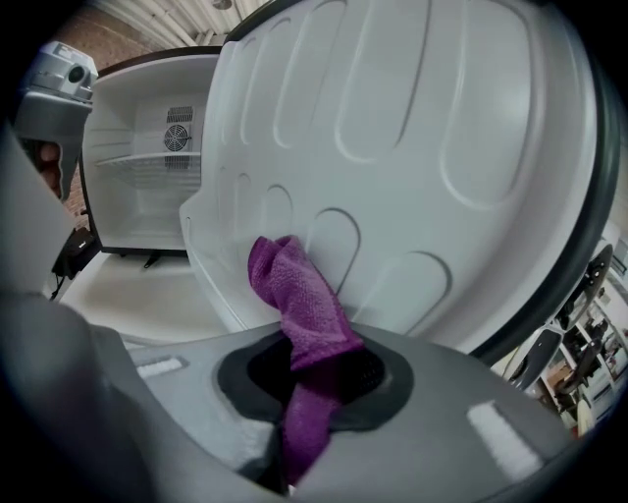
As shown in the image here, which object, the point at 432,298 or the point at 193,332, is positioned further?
the point at 193,332

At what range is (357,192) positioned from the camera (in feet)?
0.24

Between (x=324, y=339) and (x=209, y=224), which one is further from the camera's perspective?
(x=209, y=224)

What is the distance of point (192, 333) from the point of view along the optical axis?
0.19m

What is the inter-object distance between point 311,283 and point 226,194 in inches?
6.41

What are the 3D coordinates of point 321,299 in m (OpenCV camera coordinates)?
(0.002, 0.030, 0.088)

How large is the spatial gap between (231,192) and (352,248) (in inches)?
6.29

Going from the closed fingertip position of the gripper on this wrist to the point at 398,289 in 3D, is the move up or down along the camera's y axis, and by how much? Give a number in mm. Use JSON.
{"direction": "up", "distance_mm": 31}

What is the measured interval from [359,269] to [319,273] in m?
0.03

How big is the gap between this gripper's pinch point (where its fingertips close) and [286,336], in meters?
0.03

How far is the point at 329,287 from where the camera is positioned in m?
0.10

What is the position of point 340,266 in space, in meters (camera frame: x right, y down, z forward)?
(0.014, 0.011, 0.094)

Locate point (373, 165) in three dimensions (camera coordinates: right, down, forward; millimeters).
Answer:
(27, -41, 65)

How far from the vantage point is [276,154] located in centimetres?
10.1

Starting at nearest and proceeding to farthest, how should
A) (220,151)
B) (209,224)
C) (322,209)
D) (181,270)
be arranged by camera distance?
(322,209) < (220,151) < (209,224) < (181,270)

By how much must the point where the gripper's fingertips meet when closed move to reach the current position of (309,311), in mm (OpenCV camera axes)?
(2, -16, -23)

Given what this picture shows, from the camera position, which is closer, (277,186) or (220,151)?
(277,186)

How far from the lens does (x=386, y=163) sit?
6.1cm

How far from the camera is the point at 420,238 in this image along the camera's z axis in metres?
0.06

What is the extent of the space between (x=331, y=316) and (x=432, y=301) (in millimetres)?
56

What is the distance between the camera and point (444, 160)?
0.148 feet

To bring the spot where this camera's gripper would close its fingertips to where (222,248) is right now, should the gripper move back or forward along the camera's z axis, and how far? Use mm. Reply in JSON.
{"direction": "forward", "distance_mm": 100}

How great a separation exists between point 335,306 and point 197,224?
0.753ft

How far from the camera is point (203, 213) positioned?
0.19 metres

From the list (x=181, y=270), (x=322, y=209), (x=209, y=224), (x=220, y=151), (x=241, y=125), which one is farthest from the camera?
(x=181, y=270)

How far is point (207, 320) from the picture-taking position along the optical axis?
0.734ft

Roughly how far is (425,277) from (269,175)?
0.13 m
